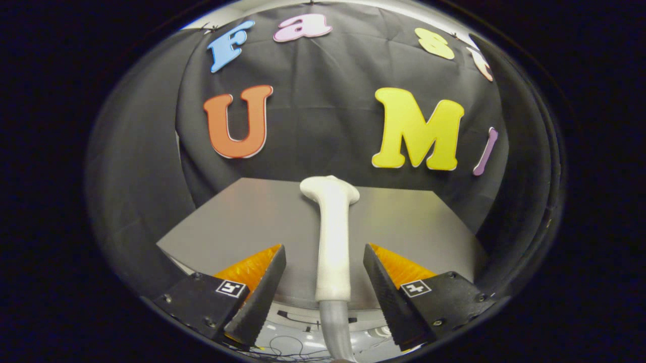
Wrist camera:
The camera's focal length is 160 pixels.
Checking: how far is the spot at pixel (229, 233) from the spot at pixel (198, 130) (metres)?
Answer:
0.503 m
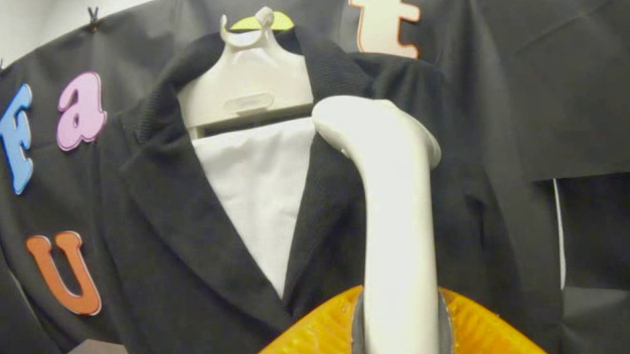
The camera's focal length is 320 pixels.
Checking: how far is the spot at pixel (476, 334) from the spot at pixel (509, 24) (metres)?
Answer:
0.870 m
